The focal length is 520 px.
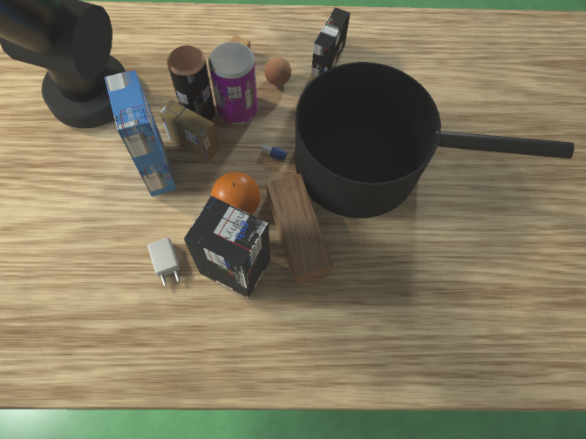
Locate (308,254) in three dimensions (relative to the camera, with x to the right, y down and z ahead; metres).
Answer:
(0.021, 0.048, 0.701)

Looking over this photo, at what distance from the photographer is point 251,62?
734 millimetres

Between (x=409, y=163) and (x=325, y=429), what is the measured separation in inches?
38.39

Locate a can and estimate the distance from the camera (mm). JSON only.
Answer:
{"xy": [234, 82], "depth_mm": 734}

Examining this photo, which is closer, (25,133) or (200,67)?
(200,67)

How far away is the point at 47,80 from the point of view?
818mm

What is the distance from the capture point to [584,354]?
70.2 cm

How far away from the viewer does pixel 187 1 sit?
83.70 inches

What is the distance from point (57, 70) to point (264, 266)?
396 millimetres

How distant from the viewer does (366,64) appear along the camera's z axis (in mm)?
749

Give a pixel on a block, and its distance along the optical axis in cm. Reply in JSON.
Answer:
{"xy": [298, 230], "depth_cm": 71.5}

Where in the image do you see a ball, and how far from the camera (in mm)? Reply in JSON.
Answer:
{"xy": [277, 70], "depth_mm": 830}

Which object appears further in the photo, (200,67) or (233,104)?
(233,104)

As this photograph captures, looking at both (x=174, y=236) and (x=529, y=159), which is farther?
(x=529, y=159)

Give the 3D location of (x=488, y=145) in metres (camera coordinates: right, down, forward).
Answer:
(0.260, -0.098, 0.687)

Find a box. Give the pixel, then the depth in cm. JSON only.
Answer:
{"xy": [139, 131], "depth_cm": 63.1}

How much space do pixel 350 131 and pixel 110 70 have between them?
0.396m

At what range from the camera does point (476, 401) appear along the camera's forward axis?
67.5 centimetres

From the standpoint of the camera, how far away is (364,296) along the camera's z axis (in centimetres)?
72.7

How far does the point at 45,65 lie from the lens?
28.08 inches

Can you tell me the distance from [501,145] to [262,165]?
0.347 meters
